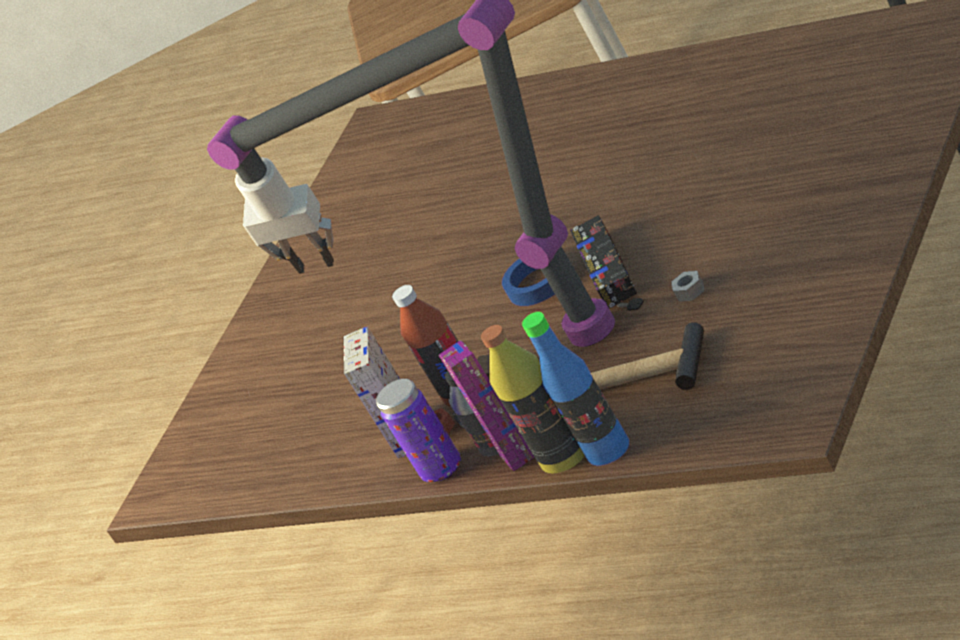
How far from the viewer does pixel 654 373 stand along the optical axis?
4122 mm

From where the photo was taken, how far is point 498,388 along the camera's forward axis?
157.27 inches

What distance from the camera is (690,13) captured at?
6153 millimetres

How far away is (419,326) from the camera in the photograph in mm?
4225

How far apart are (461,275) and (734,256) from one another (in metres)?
0.480

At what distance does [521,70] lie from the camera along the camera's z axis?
6.293 m

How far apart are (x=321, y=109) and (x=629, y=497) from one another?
1134 mm

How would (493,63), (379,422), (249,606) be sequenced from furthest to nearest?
(249,606), (379,422), (493,63)

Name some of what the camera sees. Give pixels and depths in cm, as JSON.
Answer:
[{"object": "bottle", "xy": [426, 337], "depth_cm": 422.9}, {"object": "box", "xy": [603, 262], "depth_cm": 433.9}]

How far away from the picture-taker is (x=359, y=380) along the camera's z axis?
164.83 inches

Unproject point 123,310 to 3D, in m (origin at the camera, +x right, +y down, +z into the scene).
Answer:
(-0.727, -0.019, 6.284)

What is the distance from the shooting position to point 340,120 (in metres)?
6.488

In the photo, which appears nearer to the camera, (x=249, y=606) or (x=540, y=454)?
(x=540, y=454)

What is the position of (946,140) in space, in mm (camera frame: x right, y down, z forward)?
(643, -247, 4249)

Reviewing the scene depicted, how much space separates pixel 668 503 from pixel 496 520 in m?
0.331

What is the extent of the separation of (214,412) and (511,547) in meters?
0.692

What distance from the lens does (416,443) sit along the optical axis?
413.1 cm

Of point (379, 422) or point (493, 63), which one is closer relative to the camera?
point (493, 63)
